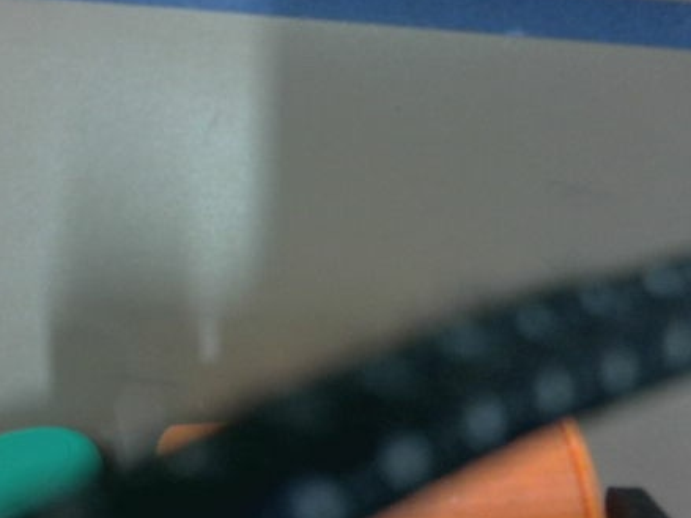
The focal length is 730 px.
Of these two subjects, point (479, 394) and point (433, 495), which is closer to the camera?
point (433, 495)

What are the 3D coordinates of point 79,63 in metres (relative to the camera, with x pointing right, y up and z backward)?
(-0.055, 0.040, -0.148)

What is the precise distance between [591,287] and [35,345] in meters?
0.13

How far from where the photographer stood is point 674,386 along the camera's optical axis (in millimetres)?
175

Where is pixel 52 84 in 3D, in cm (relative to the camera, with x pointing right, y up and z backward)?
(-6.1, 3.6, -14.8)

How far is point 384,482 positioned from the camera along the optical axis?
0.474 ft

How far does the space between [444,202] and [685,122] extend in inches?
2.17

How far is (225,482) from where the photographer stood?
15.3cm

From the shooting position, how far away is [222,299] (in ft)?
0.53

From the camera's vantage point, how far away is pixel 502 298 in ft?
0.55

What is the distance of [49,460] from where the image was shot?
0.15 m

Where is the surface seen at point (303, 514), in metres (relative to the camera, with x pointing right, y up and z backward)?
(-0.008, -0.050, -0.143)

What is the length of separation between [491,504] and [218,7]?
0.11 m

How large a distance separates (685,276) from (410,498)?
0.272 ft

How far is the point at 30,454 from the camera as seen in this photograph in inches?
6.01

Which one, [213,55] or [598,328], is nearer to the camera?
[213,55]

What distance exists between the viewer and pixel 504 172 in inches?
6.30

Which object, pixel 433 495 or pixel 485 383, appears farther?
pixel 485 383

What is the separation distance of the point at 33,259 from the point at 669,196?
0.462ft

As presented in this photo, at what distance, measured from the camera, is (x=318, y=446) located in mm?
158

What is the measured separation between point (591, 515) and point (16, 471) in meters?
0.11
